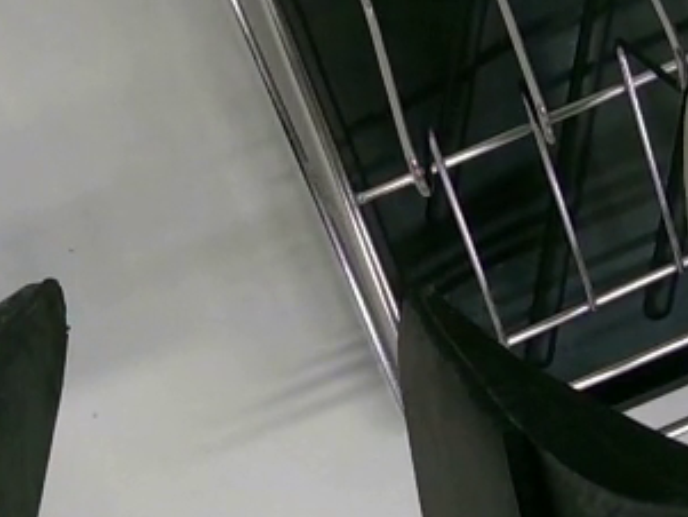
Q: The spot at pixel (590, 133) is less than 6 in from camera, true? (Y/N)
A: N
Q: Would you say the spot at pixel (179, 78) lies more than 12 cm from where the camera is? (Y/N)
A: Y
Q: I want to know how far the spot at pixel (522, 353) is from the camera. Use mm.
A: 315
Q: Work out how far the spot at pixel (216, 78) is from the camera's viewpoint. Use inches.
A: 11.6
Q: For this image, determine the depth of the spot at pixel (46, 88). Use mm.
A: 285
